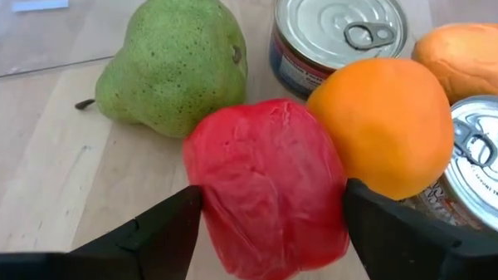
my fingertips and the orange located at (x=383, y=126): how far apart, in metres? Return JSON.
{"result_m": 0.052}
